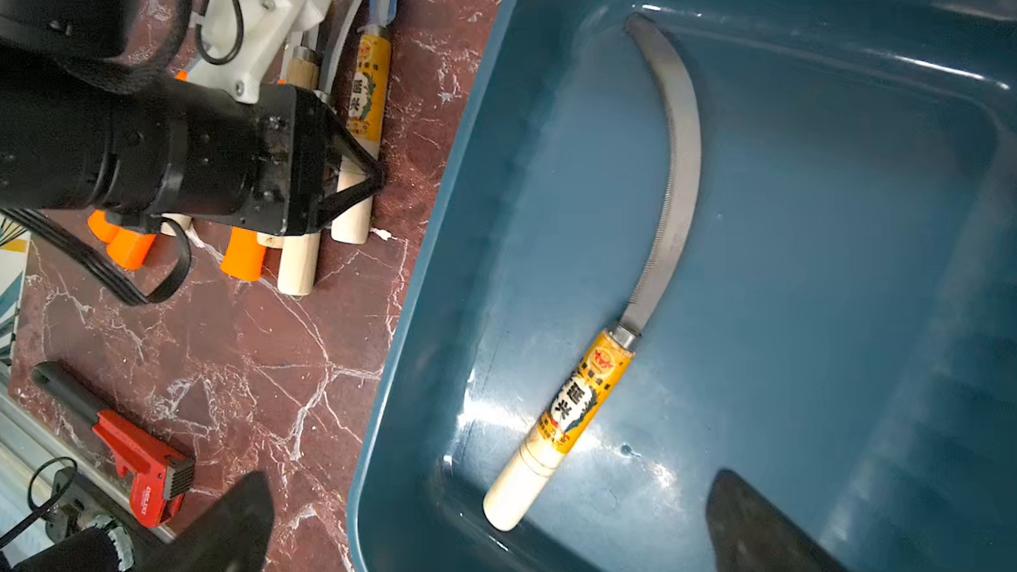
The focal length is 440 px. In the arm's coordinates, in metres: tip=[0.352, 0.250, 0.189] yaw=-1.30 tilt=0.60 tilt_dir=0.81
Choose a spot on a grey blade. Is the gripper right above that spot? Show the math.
Grey blade: pixel (667, 68)
Spot straight below the gripper: (580, 355)
Gap right in the image: about 0.046 m
Gap up in the image: about 0.144 m
Image right, in the arm's axes = (cos(yaw), sin(yaw)) = (cos(-1.30), sin(-1.30)) = (0.267, -0.964)
Image up, in the arm's axes = (-sin(yaw), cos(yaw)) = (0.964, 0.267)
Move = gap right * image right + gap up * image up = 0.046 * (0.267, -0.964) + 0.144 * (0.964, 0.267) = (0.151, -0.006) m
Goal = tip + move = (0.352, 0.250) + (0.151, -0.006) = (0.503, 0.244) m
Length of the move = sqrt(0.151^2 + (-0.006)^2) = 0.151 m
Lined up (within 0.02 m)? 0.151 >= 0.02, so no
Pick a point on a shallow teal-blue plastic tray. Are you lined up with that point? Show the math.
Shallow teal-blue plastic tray: pixel (879, 349)
Spot straight below the gripper: (580, 355)
Gap right in the image: about 0.139 m
Gap up in the image: about 0.010 m
Image right, in the arm's axes = (cos(yaw), sin(yaw)) = (cos(-1.30), sin(-1.30)) = (0.267, -0.964)
Image up, in the arm's axes = (-sin(yaw), cos(yaw)) = (0.964, 0.267)
Move = gap right * image right + gap up * image up = 0.139 * (0.267, -0.964) + 0.010 * (0.964, 0.267) = (0.047, -0.131) m
Goal = tip + move = (0.352, 0.250) + (0.047, -0.131) = (0.399, 0.119) m
Length of the move = sqrt(0.047^2 + (-0.131)^2) = 0.139 m
Lined up (within 0.02 m)? 0.139 >= 0.02, so no
